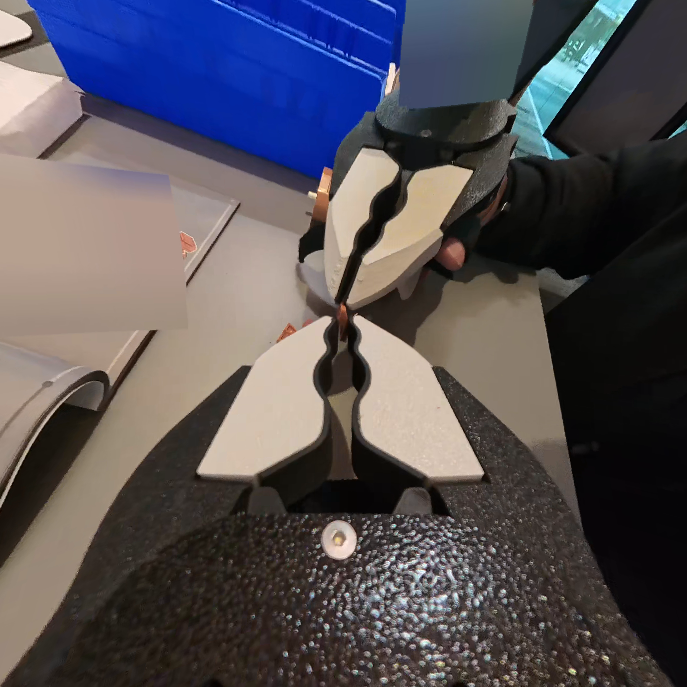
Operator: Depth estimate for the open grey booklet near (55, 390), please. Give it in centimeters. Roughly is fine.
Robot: 12 centimeters.
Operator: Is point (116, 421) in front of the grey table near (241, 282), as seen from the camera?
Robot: Yes.
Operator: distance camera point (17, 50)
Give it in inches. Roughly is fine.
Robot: 11 inches.
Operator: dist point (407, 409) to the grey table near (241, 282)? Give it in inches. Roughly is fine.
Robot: 7 inches.
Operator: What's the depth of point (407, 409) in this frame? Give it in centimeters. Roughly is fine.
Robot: 8 centimeters.
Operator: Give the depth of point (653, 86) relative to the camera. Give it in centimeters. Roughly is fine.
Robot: 59 centimeters.
